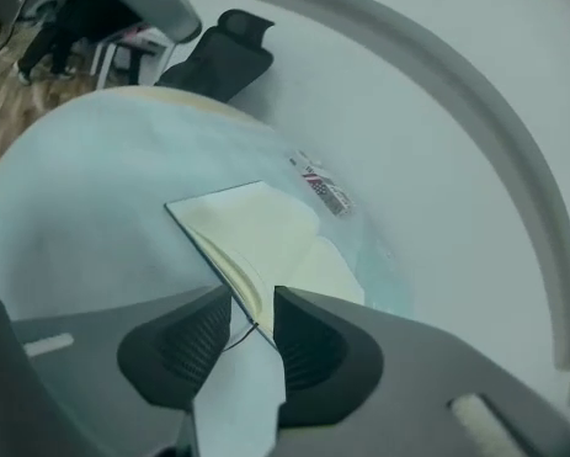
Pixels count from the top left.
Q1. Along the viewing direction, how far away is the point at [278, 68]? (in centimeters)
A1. Around 80.1 centimeters.

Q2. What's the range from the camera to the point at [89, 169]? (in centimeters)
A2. It's roughly 12.5 centimeters from the lens.

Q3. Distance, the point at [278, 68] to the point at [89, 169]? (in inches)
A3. 42.4 inches

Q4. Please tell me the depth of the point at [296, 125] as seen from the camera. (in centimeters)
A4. Roughly 86.9 centimeters.

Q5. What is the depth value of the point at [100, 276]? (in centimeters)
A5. Its depth is about 10.0 centimeters.

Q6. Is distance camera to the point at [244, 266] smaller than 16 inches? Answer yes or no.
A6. Yes

